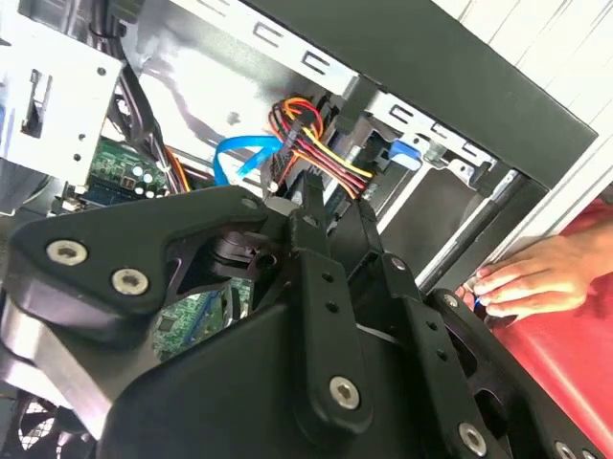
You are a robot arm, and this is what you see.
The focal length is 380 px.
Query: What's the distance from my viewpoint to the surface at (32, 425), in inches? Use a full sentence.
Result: The surface at (32, 425) sits 13 inches from the camera.
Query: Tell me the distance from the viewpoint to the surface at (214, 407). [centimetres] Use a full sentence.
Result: The estimated depth of the surface at (214, 407) from the camera is 6 centimetres.
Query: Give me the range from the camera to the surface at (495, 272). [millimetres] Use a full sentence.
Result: From the viewpoint of this photo, the surface at (495, 272) is 475 millimetres away.
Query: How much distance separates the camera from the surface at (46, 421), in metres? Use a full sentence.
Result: The camera is separated from the surface at (46, 421) by 0.34 metres.
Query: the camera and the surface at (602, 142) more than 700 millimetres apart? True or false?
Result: false
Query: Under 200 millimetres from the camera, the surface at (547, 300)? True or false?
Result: false
